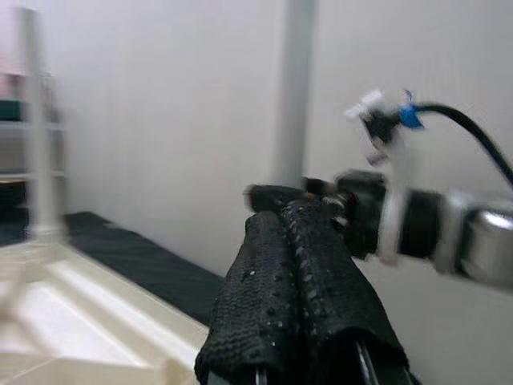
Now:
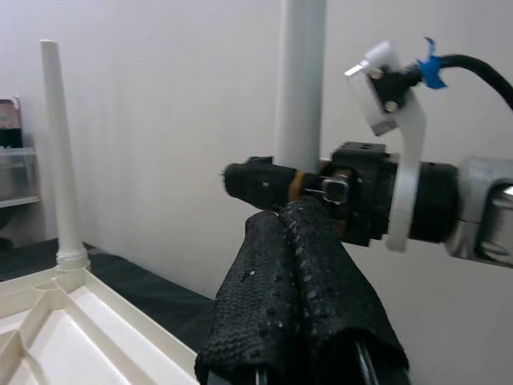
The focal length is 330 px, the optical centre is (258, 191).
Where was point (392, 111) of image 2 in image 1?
moved
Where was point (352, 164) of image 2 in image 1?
moved
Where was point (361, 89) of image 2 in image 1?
moved
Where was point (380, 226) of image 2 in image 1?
moved
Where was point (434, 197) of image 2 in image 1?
moved
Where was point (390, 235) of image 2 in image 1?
moved
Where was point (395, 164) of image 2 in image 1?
moved
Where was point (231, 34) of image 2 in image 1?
[242, 16]
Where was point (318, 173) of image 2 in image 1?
moved
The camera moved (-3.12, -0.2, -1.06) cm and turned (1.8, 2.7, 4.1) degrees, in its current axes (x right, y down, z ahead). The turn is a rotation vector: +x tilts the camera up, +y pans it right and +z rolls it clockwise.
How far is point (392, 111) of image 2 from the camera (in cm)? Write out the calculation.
Same point in image 1: it moved, so can't triangulate
Depth by eye: about 19.3 cm
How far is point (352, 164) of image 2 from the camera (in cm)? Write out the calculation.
Same point in image 1: it moved, so can't triangulate
Depth by eye: about 21.9 cm
